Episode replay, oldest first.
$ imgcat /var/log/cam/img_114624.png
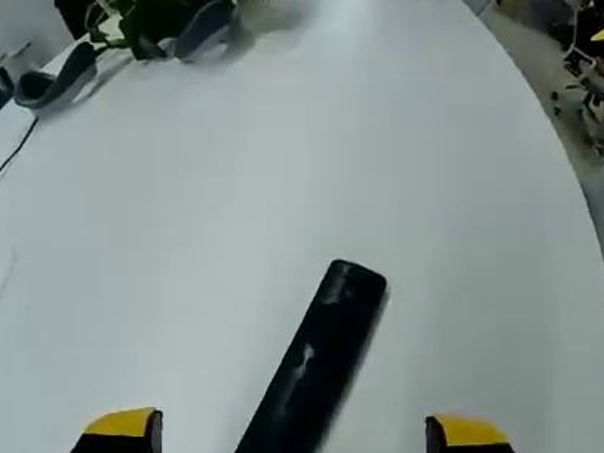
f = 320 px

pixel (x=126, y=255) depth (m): 0.214
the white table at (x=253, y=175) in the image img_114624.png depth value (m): 0.250
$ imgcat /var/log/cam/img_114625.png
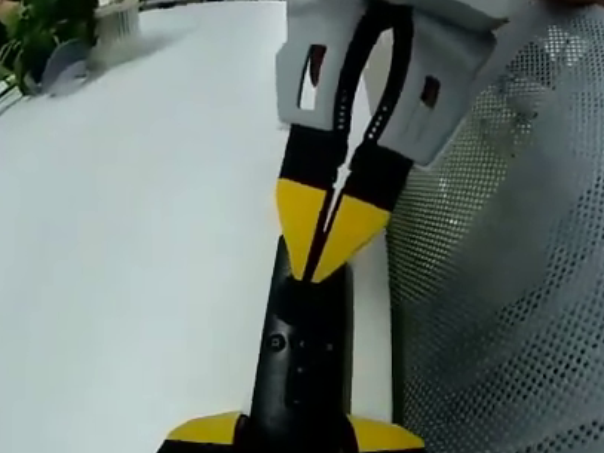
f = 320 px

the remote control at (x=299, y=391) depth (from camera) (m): 0.117
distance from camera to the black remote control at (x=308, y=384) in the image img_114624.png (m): 0.150
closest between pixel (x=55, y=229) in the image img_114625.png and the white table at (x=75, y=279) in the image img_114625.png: white table at (x=75, y=279) in the image img_114625.png
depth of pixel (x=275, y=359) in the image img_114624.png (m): 0.170
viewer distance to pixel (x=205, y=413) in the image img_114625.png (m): 0.116
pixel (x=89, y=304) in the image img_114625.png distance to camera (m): 0.145
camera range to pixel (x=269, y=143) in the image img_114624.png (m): 0.271
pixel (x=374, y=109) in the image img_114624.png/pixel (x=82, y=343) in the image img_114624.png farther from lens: pixel (x=374, y=109) in the image img_114624.png
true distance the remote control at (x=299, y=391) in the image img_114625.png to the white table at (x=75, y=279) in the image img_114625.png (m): 0.149
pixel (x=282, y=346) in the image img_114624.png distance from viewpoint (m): 0.174
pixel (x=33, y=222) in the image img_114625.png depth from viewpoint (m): 0.185
